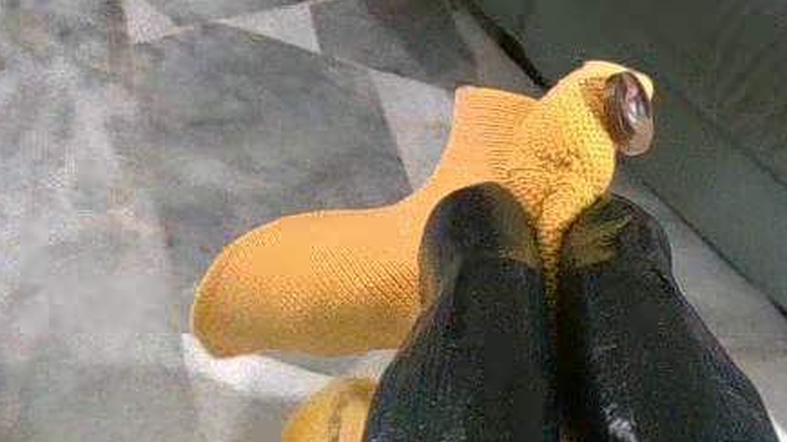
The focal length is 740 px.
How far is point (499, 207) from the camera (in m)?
0.087
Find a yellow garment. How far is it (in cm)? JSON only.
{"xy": [321, 283], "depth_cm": 12.9}
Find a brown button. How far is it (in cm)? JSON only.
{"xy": [626, 98], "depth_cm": 9.3}
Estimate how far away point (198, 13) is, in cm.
100.9
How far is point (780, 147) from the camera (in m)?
0.801
